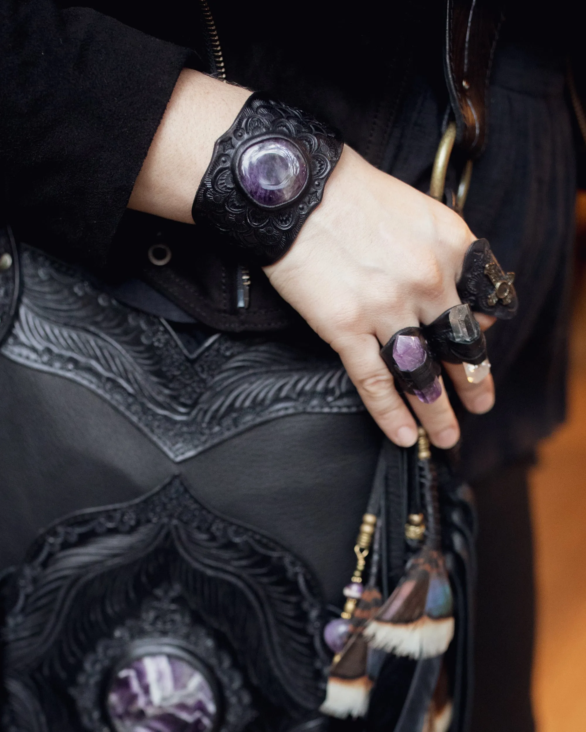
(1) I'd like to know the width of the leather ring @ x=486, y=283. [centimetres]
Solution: 2.6
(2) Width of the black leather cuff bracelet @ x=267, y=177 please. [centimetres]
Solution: 4.9
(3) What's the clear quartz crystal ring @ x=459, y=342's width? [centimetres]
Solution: 2.4
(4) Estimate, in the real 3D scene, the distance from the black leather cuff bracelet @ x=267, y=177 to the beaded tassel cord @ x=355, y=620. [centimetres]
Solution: 21.7
